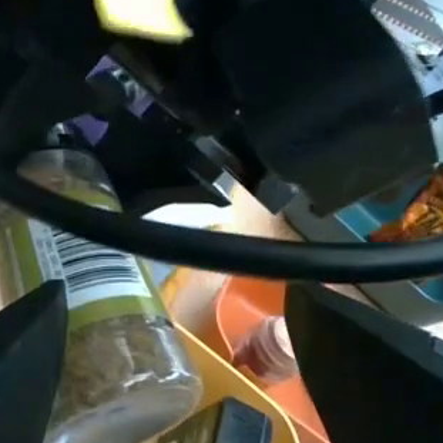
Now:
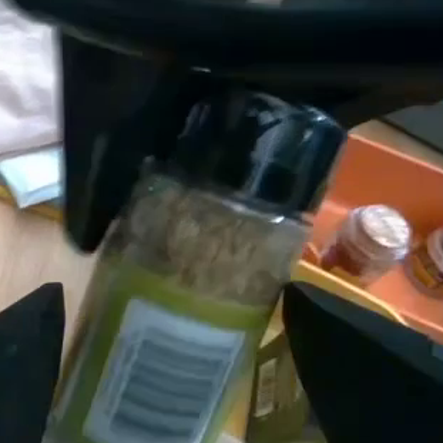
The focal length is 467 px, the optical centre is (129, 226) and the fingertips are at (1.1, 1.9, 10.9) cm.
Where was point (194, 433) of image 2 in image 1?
out of view
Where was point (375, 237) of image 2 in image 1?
[282, 345]
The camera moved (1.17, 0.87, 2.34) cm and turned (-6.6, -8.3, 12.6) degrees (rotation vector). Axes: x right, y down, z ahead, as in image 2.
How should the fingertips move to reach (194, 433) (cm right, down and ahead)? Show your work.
Same point in image 1: out of view, so can't triangulate
Depth ≈ 9.0 cm
Right of the camera = (x − centre x) × depth ÷ focal length = (194 − 129) × 9.0 ÷ 467 = 1.3 cm
Down from the camera = (y − centre y) × depth ÷ focal length = (433 − 226) × 9.0 ÷ 467 = 4.0 cm
From the fingertips = (right, down, depth) − fingertips = (1.3, 4.0, 9.0) − (1.1, 1.9, 10.9) = (0.2, 2.1, -1.9) cm
Between the fingers? maybe
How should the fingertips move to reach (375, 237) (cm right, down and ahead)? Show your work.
Same point in image 1: (282, 345)
Lens distortion: small
Corrected for the turn = (282, 345) rotated by (6.6, 8.3, -12.6) degrees = (375, 250)
Disparity in y = 250 − 237 = 13 px
Pixels from centre = 250 − 226 = 24 px
Depth = (focal length × move down − pixels from centre × move ahead) ÷ disparity = (467 × 0.87 − 24 × 2.34) ÷ 13 = (406.29 − 56.16) ÷ 13 = 350.13 ÷ 13 = 26.9 cm
Right of the camera = (x − centre x) × depth ÷ focal length = (375 − 129) × 26.9 ÷ 467 = 14.2 cm
Down from the camera = (y − centre y) × depth ÷ focal length = (237 − 226) × 26.9 ÷ 467 = 0.6 cm
From the fingertips = (right, down, depth) − fingertips = (14.2, 0.6, 26.9) − (1.1, 1.9, 10.9) = (13.1, -1.3, 16.0) cm
Between the fingers? no
